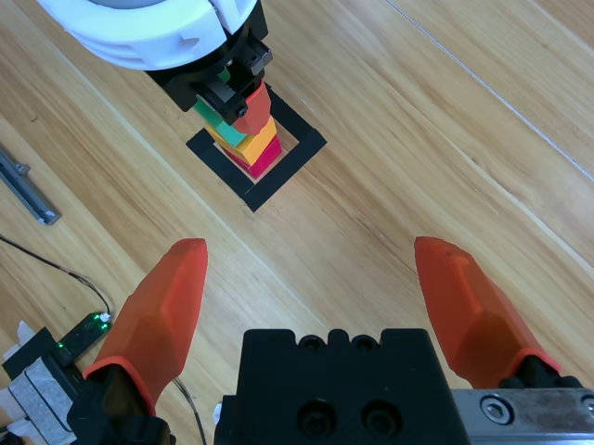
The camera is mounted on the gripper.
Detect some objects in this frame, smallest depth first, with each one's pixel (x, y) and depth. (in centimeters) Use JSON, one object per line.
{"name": "gray metal bar", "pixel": [561, 415], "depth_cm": 7.2}
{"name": "red block", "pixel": [257, 115], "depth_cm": 22.7}
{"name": "orange block", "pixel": [249, 150], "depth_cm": 29.2}
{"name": "red block", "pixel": [274, 149], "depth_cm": 33.8}
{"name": "gray metal bar", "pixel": [14, 175], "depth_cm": 36.3}
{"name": "black square tape outline", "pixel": [310, 141], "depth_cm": 36.7}

